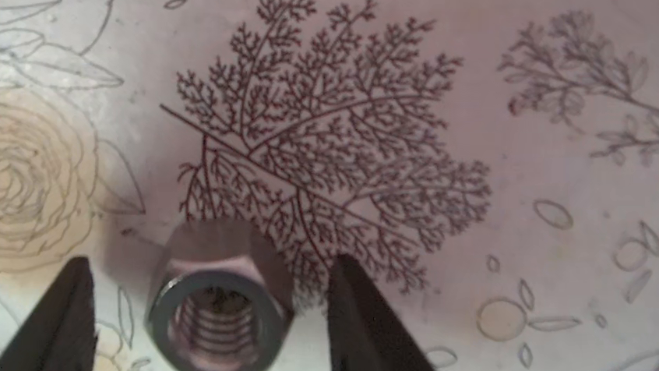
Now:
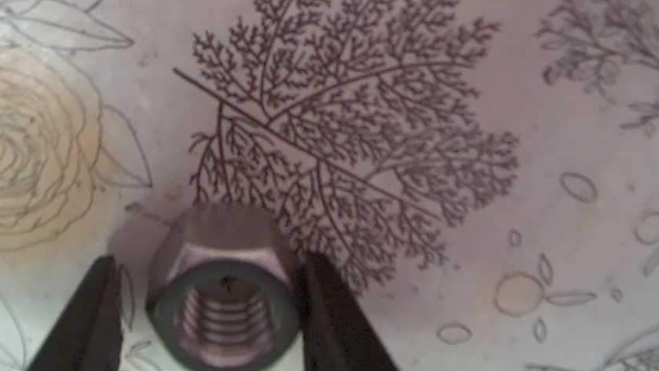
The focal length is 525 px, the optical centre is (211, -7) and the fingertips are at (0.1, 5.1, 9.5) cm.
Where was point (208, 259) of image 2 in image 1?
[194, 271]
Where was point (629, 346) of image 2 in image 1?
out of view
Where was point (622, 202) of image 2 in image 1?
[598, 228]
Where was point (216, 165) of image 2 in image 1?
[203, 193]
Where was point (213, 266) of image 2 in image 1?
[198, 277]
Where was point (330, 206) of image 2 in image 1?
[312, 231]
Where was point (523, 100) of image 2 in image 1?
[491, 130]
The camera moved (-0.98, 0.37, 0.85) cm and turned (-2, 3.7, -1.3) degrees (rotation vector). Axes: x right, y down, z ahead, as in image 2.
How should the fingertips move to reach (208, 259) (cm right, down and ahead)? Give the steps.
Same point in image 1: (194, 271)
Lens distortion: small
Corrected for the turn = (194, 271) rotated by (2, -3.7, 1.3) degrees = (155, 248)
Disparity in x = 155 - 208 = -53 px
Pixels from centre = 155 - 211 = -56 px
Depth = (focal length * move right - pixels from centre * move ahead) / disparity = (525 * (-0.98) - (-56) * 0.85) / (-53) = (-514.5 - (-47.6)) / (-53) = -466.9 / (-53) = 8.8 cm
Right of the camera: about -0.1 cm
Down from the camera: about 4.1 cm
From the fingertips = (right, down, depth) - fingertips = (-0.1, 4.1, 8.8) - (0.1, 5.1, 9.5) = (-0.2, -1.0, -0.7) cm
Between the fingers? maybe
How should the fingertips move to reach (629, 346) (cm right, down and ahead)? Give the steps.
Same point in image 1: out of view, so can't triangulate
Depth by eye: about 10.2 cm
Right of the camera: about 8.1 cm
Down from the camera: about 6.4 cm
From the fingertips = (right, down, depth) - fingertips = (8.1, 6.4, 10.2) - (0.1, 5.1, 9.5) = (8.0, 1.3, 0.7) cm
Between the fingers? no
